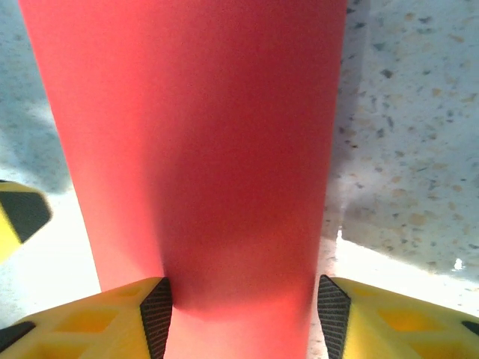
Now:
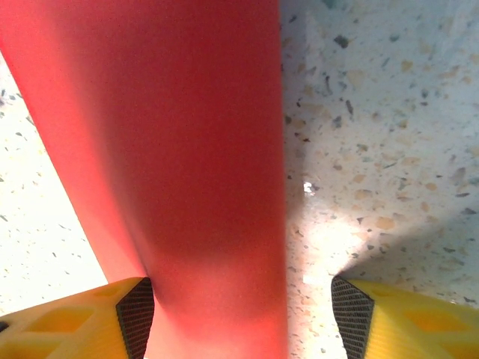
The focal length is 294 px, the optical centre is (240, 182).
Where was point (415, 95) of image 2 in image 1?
[443, 114]
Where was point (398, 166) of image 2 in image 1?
[429, 170]
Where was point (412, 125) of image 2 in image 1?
[440, 137]
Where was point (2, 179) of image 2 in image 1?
hidden
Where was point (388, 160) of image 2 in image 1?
[421, 165]
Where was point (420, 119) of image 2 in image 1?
[447, 132]
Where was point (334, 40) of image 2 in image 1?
[381, 72]
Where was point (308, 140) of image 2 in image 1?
[357, 146]
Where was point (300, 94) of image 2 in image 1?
[353, 111]
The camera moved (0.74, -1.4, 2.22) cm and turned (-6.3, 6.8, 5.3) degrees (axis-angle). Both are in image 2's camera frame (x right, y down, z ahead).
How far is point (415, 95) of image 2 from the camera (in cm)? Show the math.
Match in image 1: (443, 114)
Lens distortion: small
With the camera's turn undone = (443, 114) rotated by (6.3, -6.8, -5.3) degrees = (393, 69)
Shift in y = 69 - 95 = -26 px
Pixels from centre = 69 - 182 = -113 px
Depth = (focal length · move down - pixels from centre · move ahead) / shift = (294 · (-1.4) - (-113) · 2.22) / (-26) = (-411.6 - (-250.86)) / (-26) = -160.74 / (-26) = 6.2 cm
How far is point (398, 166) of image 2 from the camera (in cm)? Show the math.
Match in image 1: (429, 170)
Lens distortion: small
With the camera's turn undone = (429, 170) rotated by (6.3, -6.8, -5.3) degrees = (382, 124)
Shift in y = 124 - 166 = -42 px
Pixels from centre = 124 - 182 = -58 px
Depth = (focal length · move down - pixels from centre · move ahead) / shift = (294 · (-1.4) - (-58) · 2.22) / (-42) = (-411.6 - (-128.76)) / (-42) = -282.84 / (-42) = 6.7 cm
